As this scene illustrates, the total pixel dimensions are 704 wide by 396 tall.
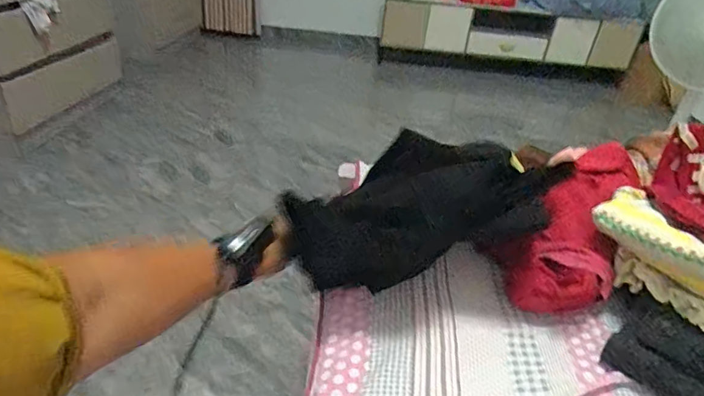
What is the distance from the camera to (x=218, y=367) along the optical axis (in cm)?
102.5

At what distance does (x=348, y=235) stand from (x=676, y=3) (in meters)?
1.125

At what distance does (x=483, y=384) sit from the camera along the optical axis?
473mm

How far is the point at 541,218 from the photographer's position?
57.4 cm

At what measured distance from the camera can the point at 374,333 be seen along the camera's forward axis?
0.522 m

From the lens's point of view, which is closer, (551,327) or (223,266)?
(223,266)

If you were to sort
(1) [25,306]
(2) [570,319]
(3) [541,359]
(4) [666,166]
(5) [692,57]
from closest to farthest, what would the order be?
(1) [25,306] → (3) [541,359] → (2) [570,319] → (4) [666,166] → (5) [692,57]

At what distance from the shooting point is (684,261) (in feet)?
1.594

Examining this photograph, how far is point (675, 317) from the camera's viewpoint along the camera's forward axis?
0.514 meters

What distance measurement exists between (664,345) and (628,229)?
12.8 centimetres

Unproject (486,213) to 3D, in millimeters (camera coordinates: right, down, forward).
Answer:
(169, 19, 569)

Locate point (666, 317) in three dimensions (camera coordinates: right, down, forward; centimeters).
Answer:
(35.3, 13.4, 51.7)

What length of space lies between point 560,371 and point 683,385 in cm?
11.2

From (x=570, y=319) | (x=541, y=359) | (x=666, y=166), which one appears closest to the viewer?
(x=541, y=359)

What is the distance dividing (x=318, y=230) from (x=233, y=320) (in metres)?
0.712

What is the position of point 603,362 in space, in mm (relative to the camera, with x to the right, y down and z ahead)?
(281, 183, 515)

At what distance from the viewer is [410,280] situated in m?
0.577

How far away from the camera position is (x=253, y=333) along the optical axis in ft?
3.761

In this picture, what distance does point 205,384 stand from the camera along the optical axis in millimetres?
986

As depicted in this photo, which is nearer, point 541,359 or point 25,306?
point 25,306

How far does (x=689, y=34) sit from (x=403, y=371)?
1212 millimetres

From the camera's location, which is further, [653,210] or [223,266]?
[653,210]

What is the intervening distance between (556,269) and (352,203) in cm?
26.4
